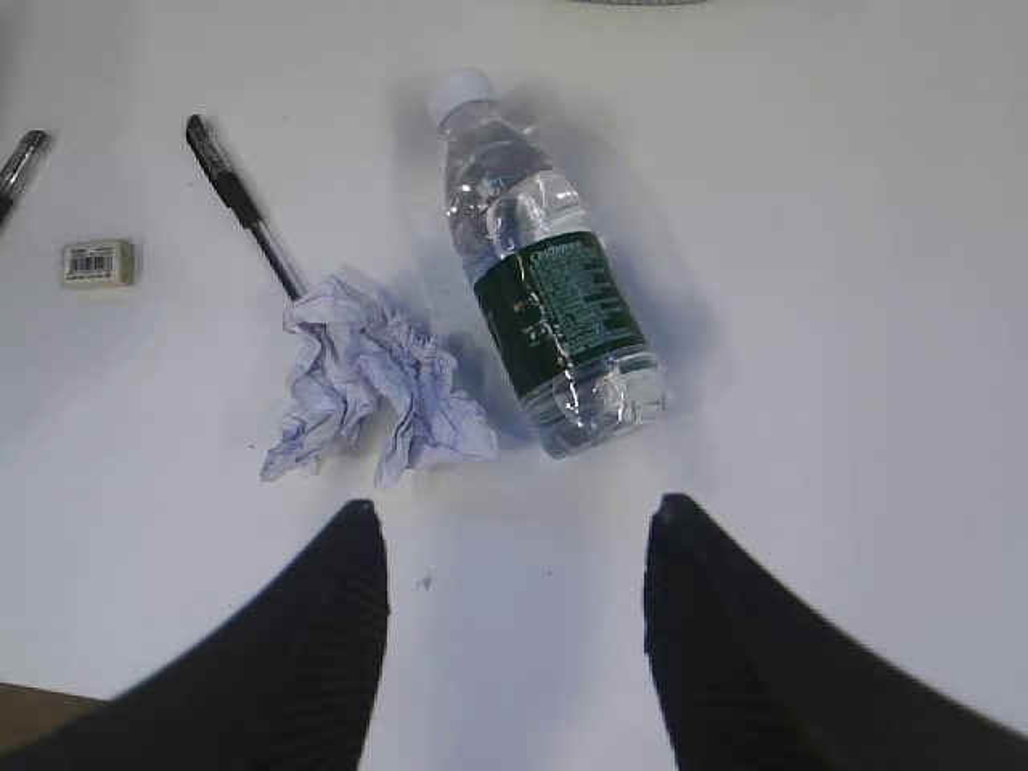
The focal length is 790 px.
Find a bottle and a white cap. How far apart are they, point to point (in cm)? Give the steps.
Bottle: pixel (583, 370), depth ≈ 30.9 cm
White cap: pixel (461, 87), depth ≈ 35.5 cm
Offset across the image ≈ 13.6 cm
Depth offset = 35.5 - 30.9 = 4.6 cm
Total distance = √(offset across the image² + depth offset²) = √(13.6² + 4.6²) = 14.4 cm
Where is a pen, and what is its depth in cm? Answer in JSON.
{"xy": [212, 159], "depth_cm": 40.3}
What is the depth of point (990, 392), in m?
0.343
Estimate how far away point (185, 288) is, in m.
0.403
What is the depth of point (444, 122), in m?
0.359
